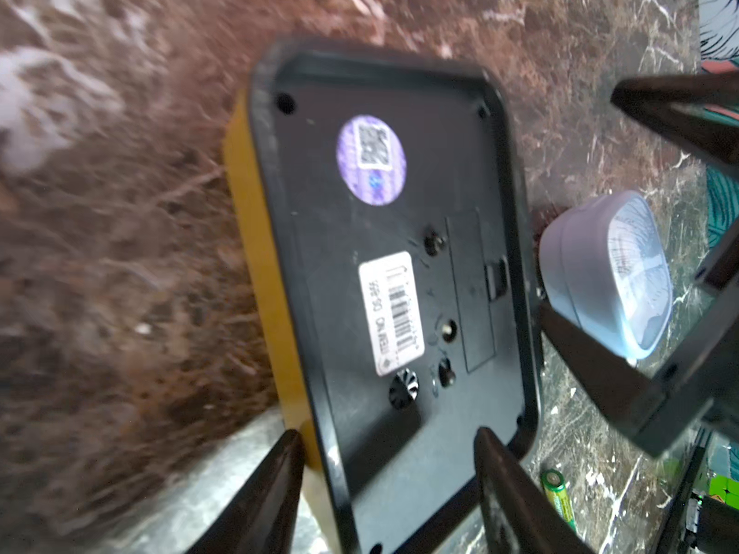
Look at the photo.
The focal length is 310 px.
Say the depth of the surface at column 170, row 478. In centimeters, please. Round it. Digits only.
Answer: 10
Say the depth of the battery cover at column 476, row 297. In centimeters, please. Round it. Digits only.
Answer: 12
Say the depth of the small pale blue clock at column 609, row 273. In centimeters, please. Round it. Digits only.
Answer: 17
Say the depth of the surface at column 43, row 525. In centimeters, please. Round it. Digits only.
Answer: 8
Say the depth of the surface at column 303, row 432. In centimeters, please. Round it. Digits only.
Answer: 9
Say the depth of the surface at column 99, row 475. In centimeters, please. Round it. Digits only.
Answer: 9
